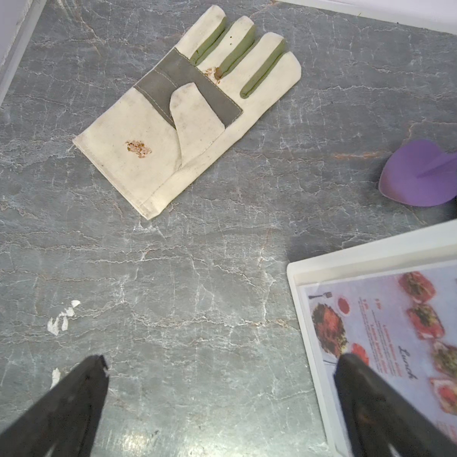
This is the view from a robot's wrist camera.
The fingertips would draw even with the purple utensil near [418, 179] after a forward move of 20.8 centimeters.
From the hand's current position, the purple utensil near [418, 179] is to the right.
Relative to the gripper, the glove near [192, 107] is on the left.
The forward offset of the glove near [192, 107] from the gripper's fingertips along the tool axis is 26.3 centimeters.
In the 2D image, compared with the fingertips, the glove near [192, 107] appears higher.
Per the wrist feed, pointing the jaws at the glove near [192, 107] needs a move up.
